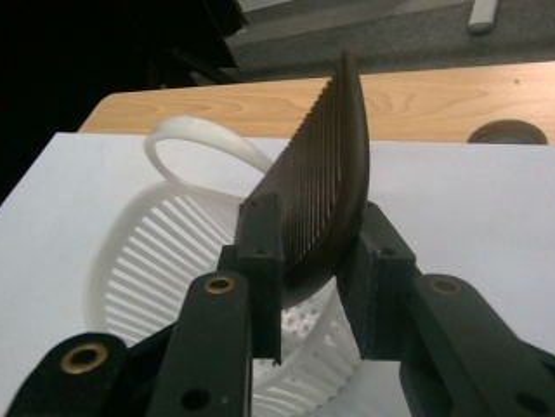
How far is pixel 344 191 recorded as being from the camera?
0.085m

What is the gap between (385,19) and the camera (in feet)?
4.615

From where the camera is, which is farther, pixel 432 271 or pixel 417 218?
pixel 417 218

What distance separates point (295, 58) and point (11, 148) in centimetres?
103.6

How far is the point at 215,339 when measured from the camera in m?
0.057

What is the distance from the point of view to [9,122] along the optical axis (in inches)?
40.71

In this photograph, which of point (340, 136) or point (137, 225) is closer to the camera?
point (340, 136)

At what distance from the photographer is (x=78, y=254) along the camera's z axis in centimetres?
36.5

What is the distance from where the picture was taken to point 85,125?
554mm

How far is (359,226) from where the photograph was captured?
8.8 cm

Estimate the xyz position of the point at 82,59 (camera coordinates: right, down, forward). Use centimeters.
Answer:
(-62.5, -47.6, 119.4)

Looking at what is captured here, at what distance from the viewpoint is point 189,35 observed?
1354 mm

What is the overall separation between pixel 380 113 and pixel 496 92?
0.293 ft

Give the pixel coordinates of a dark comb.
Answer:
[323,186]

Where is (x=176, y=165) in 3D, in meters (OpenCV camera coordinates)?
(-0.103, -0.043, 0.383)

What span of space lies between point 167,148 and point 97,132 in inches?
7.35

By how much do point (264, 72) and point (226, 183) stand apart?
4.299 feet

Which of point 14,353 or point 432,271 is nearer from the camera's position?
point 432,271
